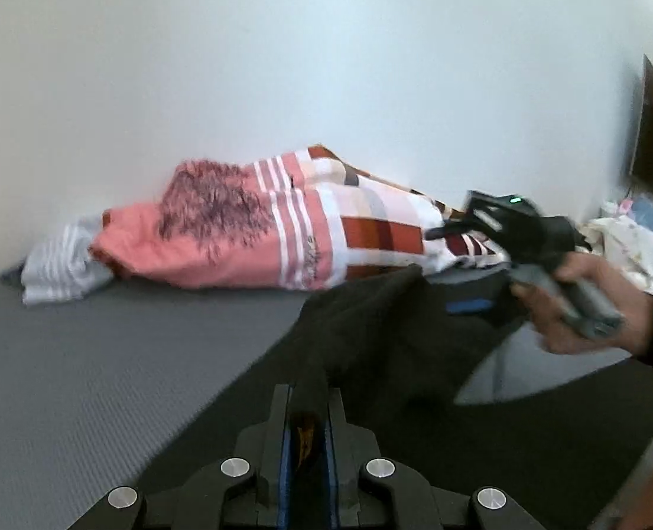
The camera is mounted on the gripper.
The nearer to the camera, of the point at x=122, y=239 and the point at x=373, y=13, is the point at x=122, y=239.
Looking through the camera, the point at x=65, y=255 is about 0.42 m away.
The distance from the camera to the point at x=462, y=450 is 0.29 m.
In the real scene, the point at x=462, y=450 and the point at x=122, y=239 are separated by 0.48 m, point to point.
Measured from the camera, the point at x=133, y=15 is 0.44 m away.
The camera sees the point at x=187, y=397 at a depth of 0.31 m.
